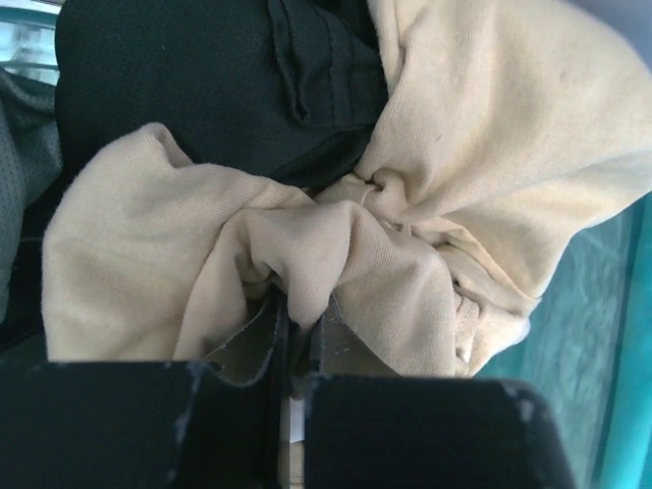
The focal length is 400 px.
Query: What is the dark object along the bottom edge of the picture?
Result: the gripper's jaws
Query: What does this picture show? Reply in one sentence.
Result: A dark gripper is pinching a crumpled piece of beige fabric, with dark fabric behind it and a teal surface at the right.
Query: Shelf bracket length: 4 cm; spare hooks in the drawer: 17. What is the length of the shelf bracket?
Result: The shelf bracket is 4 cm long.
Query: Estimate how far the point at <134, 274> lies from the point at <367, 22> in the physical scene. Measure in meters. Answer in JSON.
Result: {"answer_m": 0.109}
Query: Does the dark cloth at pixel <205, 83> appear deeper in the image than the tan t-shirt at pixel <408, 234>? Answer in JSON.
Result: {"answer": false}
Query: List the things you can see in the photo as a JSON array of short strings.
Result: ["beige cloth", "black cloth", "dark grey cloth", "black gripper jaws", "teal surface"]
